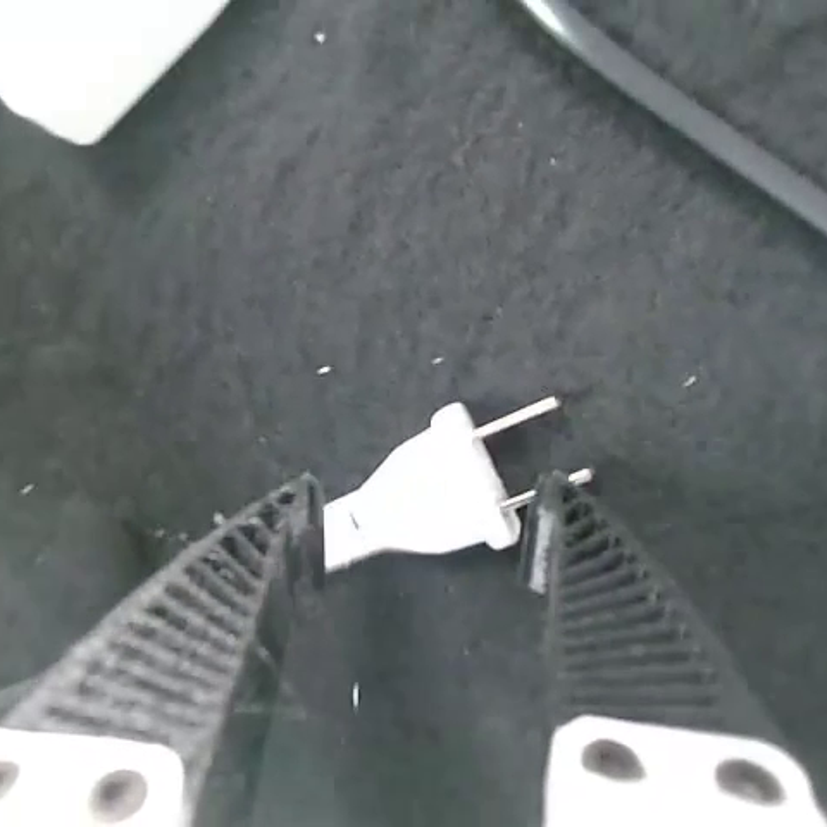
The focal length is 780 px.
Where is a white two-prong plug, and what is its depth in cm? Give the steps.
Position in the image: (436, 498)
Opposite edges: (433, 416), (451, 550)
Size in pixels = √((451 - 433)² + (550 - 416)²) = 135 px
Real size ≈ 2.2 cm
Distance = focal length × real size / size in pixels = 780 × 2.2 / 135 = 12.7 cm
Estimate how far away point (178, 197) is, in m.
0.142
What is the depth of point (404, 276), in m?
0.133
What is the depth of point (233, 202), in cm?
13.9
